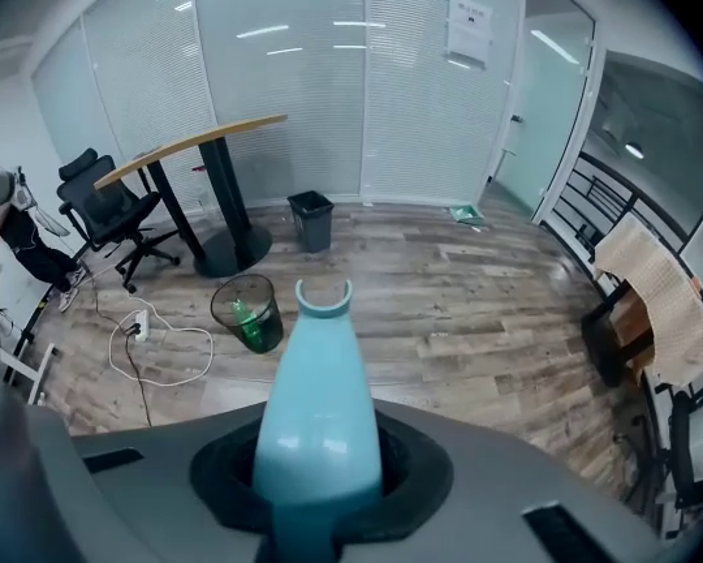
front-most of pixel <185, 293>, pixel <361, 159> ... pixel <185, 293>
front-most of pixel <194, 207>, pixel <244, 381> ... pixel <244, 381>
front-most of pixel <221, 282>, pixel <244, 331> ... pixel <244, 331>
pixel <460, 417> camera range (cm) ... 60.2
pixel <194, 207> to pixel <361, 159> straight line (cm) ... 155.5
